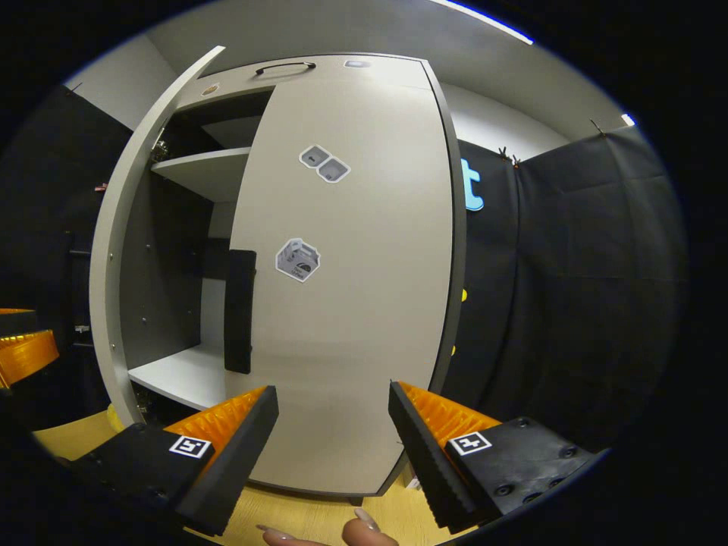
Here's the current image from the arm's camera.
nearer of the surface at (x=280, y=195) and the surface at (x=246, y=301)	The surface at (x=246, y=301).
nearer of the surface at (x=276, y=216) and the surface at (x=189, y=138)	The surface at (x=276, y=216).
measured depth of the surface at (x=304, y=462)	9 inches.
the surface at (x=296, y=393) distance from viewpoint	9 inches.
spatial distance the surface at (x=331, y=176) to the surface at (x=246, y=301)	7 inches.
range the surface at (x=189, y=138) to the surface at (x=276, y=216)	16 inches.
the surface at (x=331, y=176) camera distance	10 inches.
